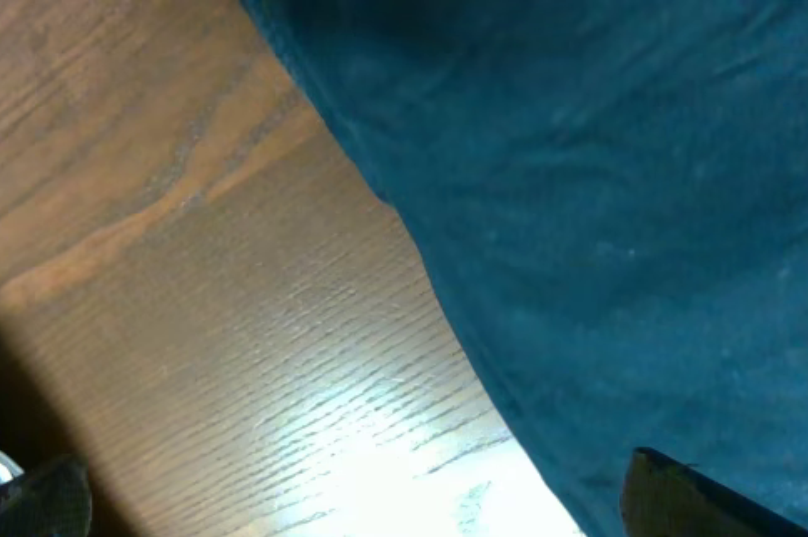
end effector line-up move for the navy cloth at (620, 150) (inches; positive means left and up) ... -4.3, 1.4
the navy cloth at (620, 150) depth from viewpoint (inches) ... 8.7
